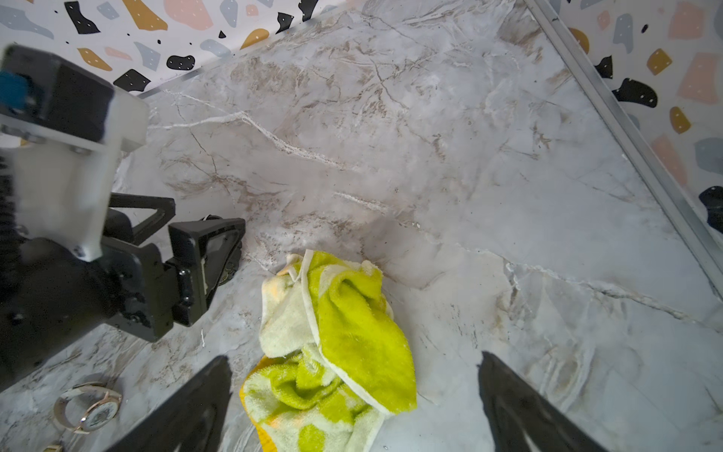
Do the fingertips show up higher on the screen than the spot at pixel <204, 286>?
No.
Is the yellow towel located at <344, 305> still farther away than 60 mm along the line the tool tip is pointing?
Yes.
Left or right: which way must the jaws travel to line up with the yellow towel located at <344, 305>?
My answer: left.
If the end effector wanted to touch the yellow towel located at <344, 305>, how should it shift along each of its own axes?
Move 11 mm left, 56 mm down and 91 mm forward.
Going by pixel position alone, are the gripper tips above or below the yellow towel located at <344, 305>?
In the 2D image, the gripper tips are below the yellow towel located at <344, 305>.
